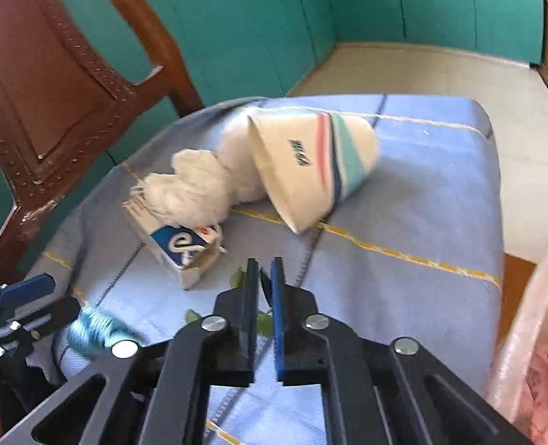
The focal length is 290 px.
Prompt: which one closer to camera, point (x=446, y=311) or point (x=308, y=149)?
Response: Comparing how far point (x=446, y=311) and point (x=308, y=149) are from the camera, the nearer is point (x=446, y=311).

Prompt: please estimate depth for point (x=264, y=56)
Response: The z-distance from the camera to point (x=264, y=56) is 0.953 metres.

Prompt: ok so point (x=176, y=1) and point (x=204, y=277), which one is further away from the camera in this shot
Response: Measured from the camera, the farther of point (x=176, y=1) and point (x=204, y=277) is point (x=176, y=1).

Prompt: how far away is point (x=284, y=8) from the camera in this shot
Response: In camera coordinates, point (x=284, y=8) has a depth of 0.959 metres.

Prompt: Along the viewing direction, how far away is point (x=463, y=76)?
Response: The range from the camera to point (x=463, y=76) is 1.012 metres.

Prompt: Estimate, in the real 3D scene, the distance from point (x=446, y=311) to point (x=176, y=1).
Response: The distance separating point (x=446, y=311) and point (x=176, y=1) is roughly 0.861 metres.

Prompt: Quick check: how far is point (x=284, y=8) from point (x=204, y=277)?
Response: Between point (x=284, y=8) and point (x=204, y=277), the distance is 1.200 metres.

